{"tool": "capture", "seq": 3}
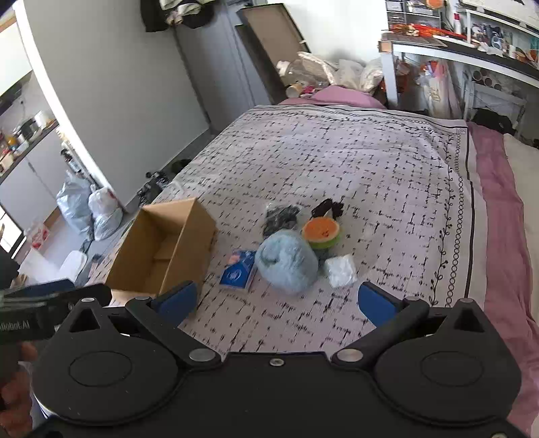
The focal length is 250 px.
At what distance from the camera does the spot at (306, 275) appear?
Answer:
~13.0 inches.
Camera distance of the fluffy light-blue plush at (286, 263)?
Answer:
~12.8 inches.
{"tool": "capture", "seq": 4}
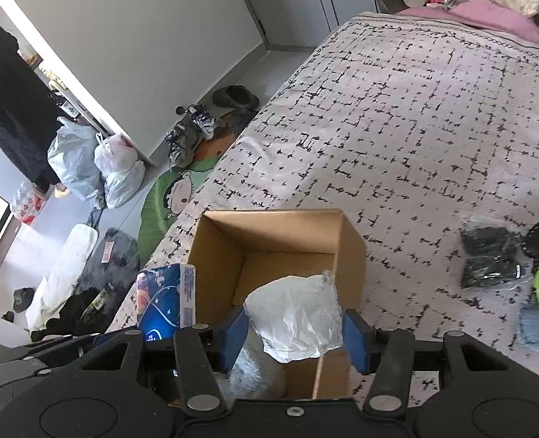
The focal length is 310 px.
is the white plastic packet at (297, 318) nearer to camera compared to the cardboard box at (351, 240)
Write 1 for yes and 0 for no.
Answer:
1
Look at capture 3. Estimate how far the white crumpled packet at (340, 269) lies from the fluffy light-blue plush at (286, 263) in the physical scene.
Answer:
~3.2 inches.
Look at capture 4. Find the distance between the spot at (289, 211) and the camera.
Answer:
~10.7 inches.
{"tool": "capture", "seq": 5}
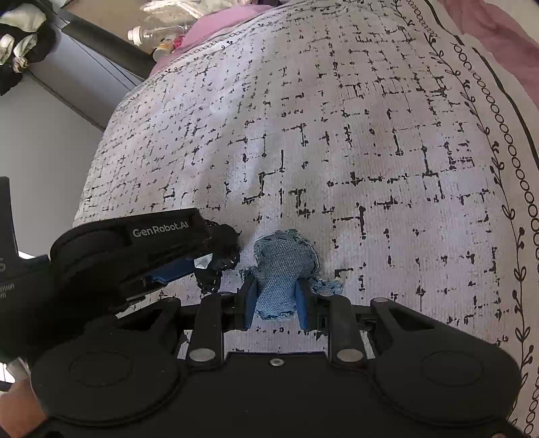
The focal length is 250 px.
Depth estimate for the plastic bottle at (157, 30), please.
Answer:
~21.7 inches.
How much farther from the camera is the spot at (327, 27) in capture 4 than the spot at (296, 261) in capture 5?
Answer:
43.9 inches.
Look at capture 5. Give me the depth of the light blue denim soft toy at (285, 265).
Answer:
~5.3 inches.
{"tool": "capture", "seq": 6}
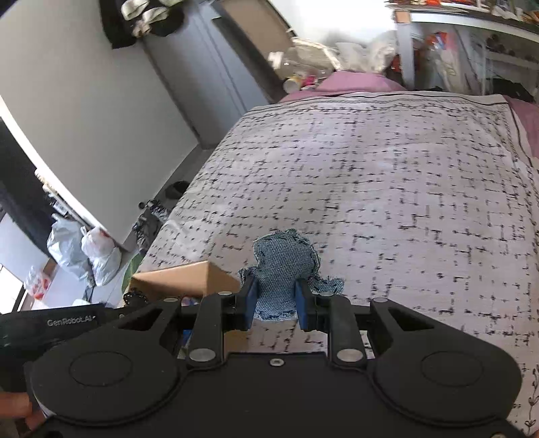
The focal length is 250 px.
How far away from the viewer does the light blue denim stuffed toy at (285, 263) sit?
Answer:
~5.4 inches.
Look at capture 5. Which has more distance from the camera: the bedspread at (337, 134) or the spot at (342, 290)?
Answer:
The bedspread at (337, 134).
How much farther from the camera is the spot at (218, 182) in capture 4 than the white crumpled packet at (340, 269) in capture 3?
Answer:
4.5 inches.
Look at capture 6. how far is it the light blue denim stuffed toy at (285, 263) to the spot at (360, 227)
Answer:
~9.1 inches.
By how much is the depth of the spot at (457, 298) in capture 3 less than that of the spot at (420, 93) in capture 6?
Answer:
7.7 inches.
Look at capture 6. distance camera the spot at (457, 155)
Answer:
~13.5 inches.
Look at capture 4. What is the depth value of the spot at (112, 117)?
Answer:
~45.4 inches.
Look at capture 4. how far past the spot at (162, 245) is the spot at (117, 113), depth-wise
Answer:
~28.2 inches.
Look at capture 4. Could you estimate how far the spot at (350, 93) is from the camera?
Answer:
~18.5 inches.
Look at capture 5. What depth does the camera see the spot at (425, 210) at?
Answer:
~6.1 inches.
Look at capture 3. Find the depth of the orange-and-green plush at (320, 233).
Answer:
~14.9 inches.
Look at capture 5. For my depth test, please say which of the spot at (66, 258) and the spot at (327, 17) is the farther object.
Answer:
The spot at (327, 17).
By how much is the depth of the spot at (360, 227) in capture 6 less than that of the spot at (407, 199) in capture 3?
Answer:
3.6 inches.
